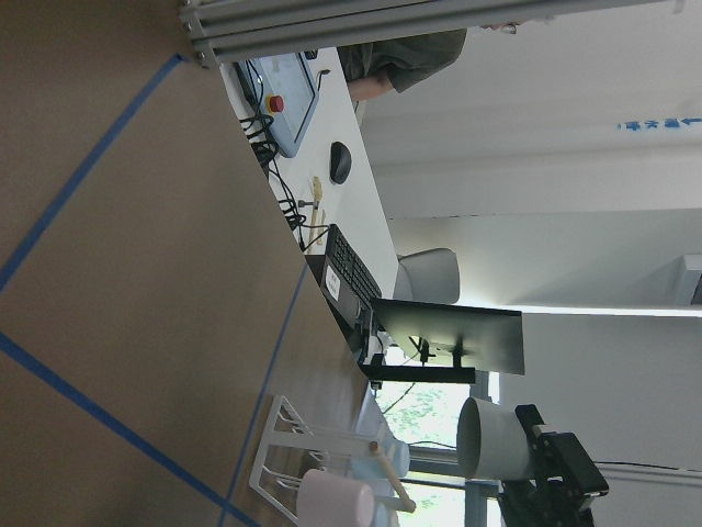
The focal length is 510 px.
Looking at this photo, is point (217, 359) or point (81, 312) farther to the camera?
point (217, 359)

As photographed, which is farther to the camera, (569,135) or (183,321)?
(569,135)

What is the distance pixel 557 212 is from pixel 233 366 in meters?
1.990

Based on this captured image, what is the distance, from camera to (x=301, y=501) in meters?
0.659

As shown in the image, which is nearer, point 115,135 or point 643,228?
point 115,135

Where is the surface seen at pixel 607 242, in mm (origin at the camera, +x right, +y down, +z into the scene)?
(1184, -113, 2362)

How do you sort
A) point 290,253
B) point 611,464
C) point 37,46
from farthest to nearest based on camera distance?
point 611,464
point 290,253
point 37,46

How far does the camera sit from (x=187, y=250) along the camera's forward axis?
1.884ft

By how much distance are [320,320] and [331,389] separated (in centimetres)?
14.5

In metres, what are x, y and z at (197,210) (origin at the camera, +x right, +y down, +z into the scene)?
(-0.179, -0.065, 0.594)

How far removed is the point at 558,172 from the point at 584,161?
12.8cm

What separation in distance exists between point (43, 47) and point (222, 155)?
0.254 m

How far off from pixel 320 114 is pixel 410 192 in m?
1.431

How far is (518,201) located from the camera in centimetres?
238.3

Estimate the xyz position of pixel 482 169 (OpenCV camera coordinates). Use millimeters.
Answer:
(653, -484, 2552)

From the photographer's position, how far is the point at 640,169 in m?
2.292

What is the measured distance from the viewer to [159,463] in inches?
20.73

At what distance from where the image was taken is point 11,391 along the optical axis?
0.378m

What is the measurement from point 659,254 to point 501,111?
1.059m

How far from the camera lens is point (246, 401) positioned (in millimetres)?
688

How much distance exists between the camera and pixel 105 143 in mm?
465

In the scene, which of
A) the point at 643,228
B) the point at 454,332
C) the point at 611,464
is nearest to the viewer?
the point at 454,332

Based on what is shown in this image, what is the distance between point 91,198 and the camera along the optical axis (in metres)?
0.450
